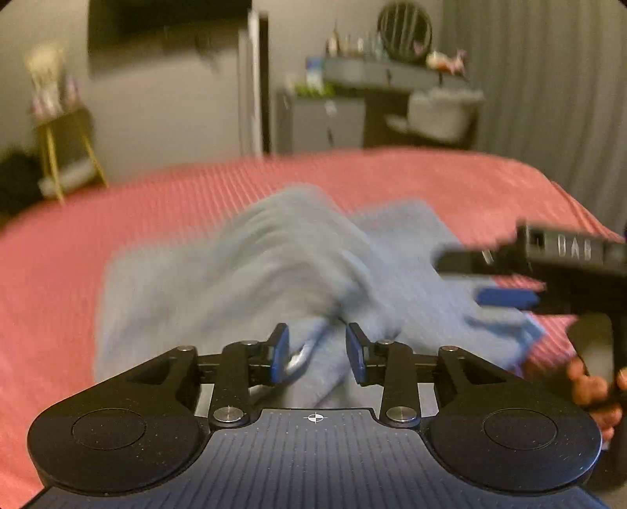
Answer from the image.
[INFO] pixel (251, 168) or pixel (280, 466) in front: pixel (280, 466)
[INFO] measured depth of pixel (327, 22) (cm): 137
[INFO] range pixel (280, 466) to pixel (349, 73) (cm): 170
